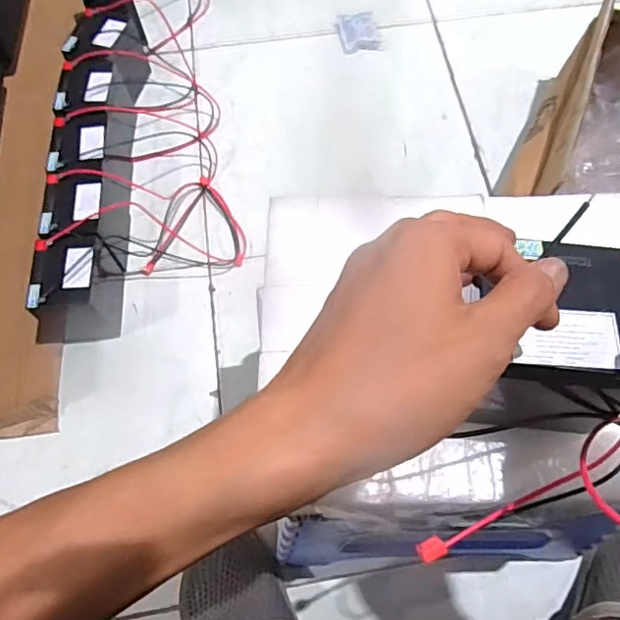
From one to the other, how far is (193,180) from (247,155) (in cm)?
8.6

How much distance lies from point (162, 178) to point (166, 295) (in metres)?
0.185

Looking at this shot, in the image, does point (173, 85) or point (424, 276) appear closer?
point (424, 276)

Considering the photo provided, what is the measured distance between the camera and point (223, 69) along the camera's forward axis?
87.8 cm

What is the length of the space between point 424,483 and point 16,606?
220mm

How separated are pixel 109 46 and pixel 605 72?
67.8 cm

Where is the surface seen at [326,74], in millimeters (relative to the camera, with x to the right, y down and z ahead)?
(28, -367, 873)

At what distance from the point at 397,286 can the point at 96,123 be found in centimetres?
66.7

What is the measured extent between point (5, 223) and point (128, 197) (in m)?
0.178

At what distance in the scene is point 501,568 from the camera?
58.9 cm

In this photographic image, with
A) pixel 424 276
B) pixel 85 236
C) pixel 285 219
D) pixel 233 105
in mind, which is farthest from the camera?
pixel 233 105

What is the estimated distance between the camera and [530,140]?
0.705m

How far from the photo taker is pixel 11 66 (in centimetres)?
86.8

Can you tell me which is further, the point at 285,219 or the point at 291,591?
the point at 291,591

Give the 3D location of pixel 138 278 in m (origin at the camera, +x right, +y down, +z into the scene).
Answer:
(-0.217, -0.042, 0.739)

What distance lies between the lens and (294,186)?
2.632ft

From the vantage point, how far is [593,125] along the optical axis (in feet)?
2.263

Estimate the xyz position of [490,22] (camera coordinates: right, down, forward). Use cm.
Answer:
(30.0, -47.7, 91.2)

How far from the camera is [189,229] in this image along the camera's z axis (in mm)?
766

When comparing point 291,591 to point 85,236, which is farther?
point 85,236

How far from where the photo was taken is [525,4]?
0.923 metres

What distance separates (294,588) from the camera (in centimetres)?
59.0

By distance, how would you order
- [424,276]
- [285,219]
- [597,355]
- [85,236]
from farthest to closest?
[85,236] > [285,219] > [597,355] > [424,276]
